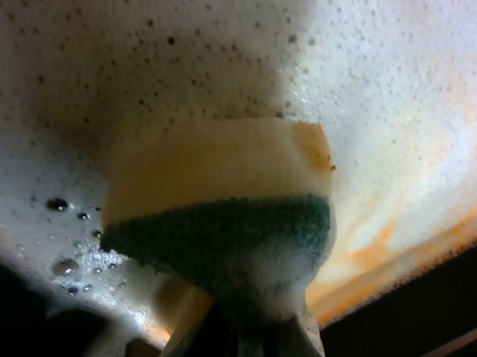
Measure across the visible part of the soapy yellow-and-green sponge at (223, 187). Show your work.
Actual span ~ 4.1 cm
Edges: (210, 294), (232, 119)
Apparent span = sqrt((232 - 210)**2 + (294 - 119)**2) = 176 px
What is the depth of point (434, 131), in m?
0.110
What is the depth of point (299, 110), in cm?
9.1
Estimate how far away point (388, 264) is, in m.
0.152
